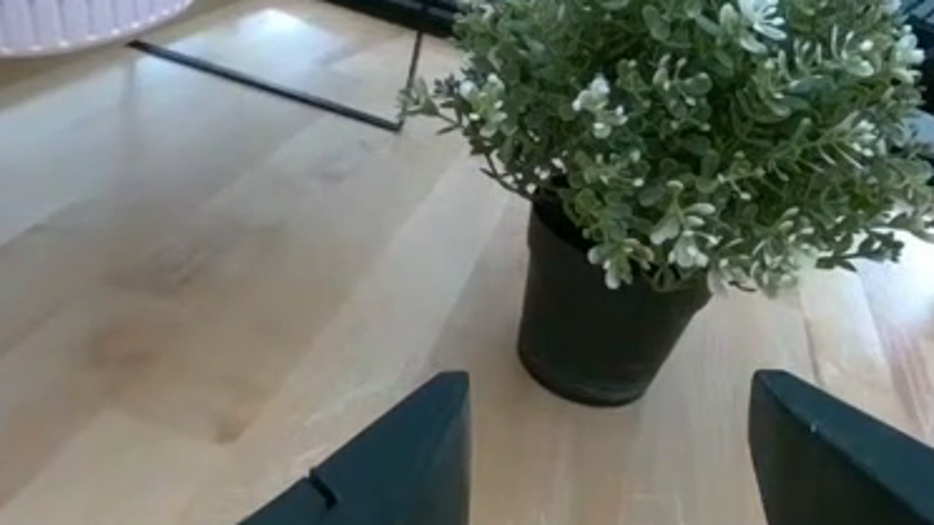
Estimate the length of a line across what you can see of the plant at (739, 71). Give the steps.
Physical span ≈ 16.5 cm
Endpoints: (467, 59), (918, 79)
Span in the image = sqrt((918 - 467)^2 + (79 - 59)^2) = 451 px
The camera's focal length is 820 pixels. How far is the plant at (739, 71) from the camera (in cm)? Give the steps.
Distance = focal length * physical span / span in the image = 820 * 16.5 / 451 = 30.0 cm
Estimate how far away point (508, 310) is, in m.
0.425
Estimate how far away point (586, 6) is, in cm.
29.9
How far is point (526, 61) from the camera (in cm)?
30.5
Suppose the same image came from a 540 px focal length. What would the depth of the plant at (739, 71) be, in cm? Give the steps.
Distance = focal length * physical span / span in the image = 540 * 16.5 / 451 = 19.8 cm
